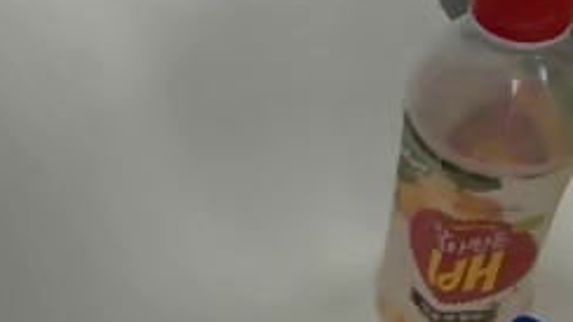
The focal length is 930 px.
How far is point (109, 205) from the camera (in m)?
0.496
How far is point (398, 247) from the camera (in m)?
0.383
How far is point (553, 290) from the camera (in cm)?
43.7
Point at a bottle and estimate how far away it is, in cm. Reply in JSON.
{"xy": [496, 123], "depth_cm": 30.5}
